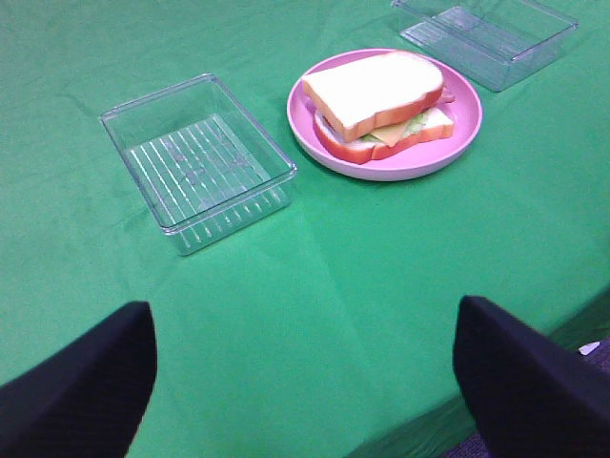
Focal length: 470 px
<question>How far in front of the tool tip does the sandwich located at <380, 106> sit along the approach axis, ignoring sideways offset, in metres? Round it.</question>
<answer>0.38 metres</answer>
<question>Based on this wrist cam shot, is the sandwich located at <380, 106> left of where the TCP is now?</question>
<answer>no</answer>
